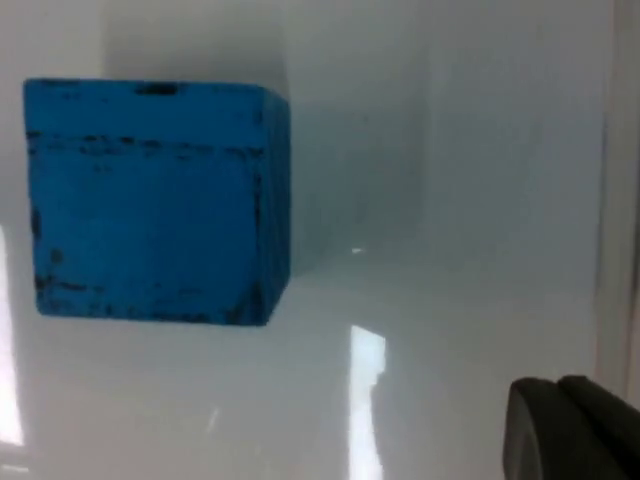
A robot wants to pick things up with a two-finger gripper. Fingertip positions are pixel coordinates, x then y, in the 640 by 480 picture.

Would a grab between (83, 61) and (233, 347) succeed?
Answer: Yes

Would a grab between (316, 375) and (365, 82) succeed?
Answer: No

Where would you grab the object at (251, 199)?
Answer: [[110, 57], [250, 340]]

